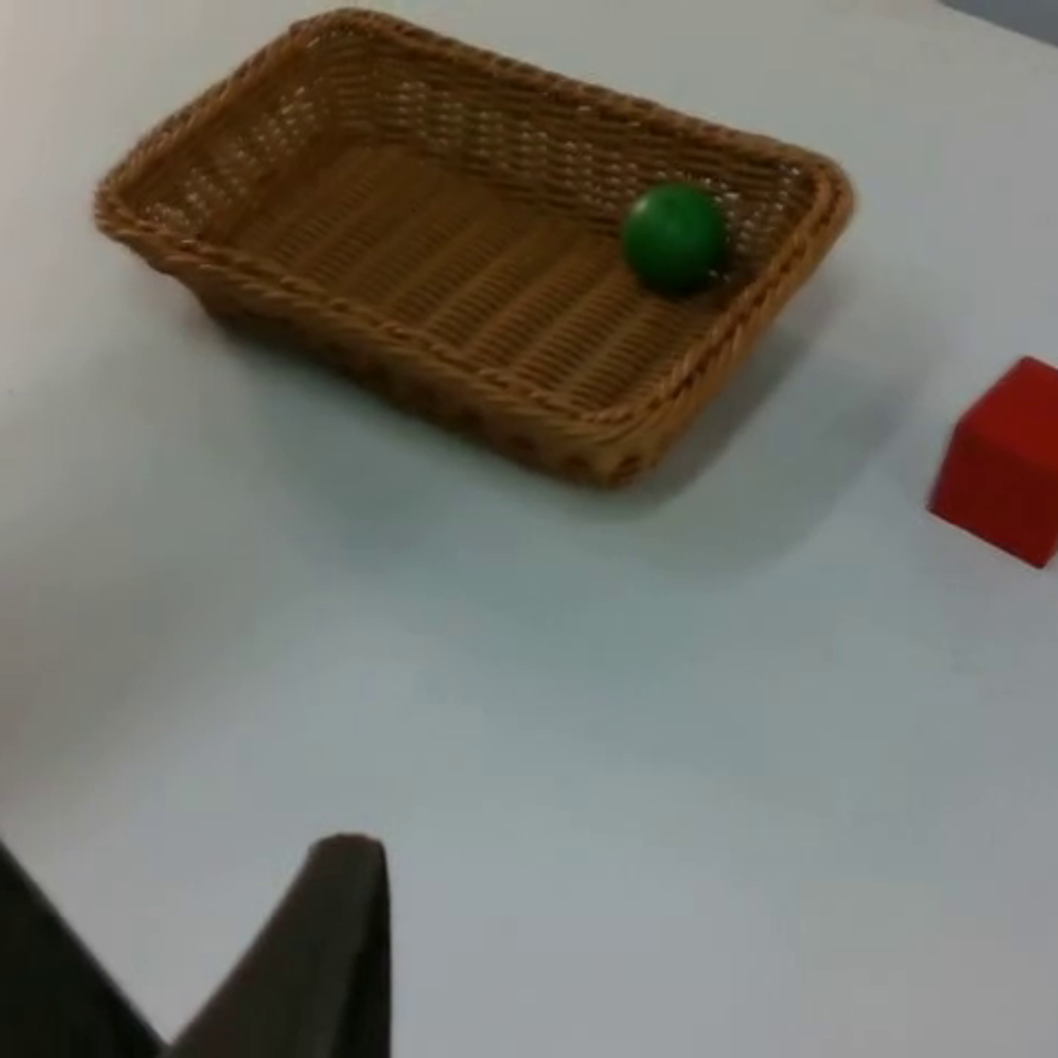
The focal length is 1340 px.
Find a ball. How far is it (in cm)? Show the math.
Pixel: (673, 234)
Endpoints: (678, 181), (678, 296)
Size in pixels = 296 − 181 = 115 px
True size ≈ 4.8 cm
Depth = focal length × true size ÷ size in pixels = 1340 × 4.8 ÷ 115 = 55.9 cm
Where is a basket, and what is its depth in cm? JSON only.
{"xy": [406, 245], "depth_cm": 63.7}
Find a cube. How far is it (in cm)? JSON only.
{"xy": [1032, 461], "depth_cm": 47.6}
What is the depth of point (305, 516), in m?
0.542
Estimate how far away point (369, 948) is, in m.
0.094
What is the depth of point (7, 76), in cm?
78.6
